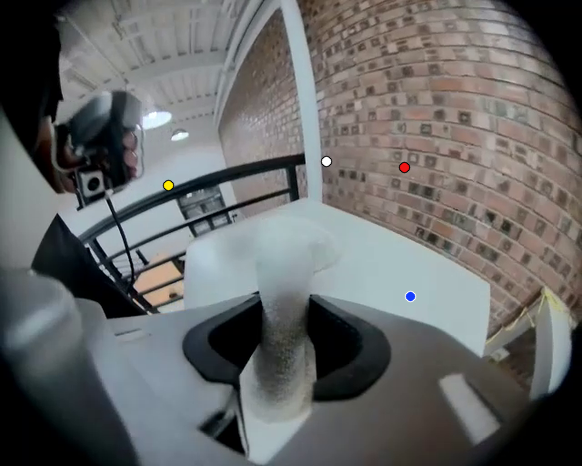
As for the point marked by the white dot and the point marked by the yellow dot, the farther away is the point marked by the yellow dot.
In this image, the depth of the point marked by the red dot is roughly 17.8 inches.
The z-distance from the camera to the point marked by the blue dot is 7.8 inches.
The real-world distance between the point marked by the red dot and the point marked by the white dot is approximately 18.5 inches.
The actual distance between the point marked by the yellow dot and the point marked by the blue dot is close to 203.4 inches.
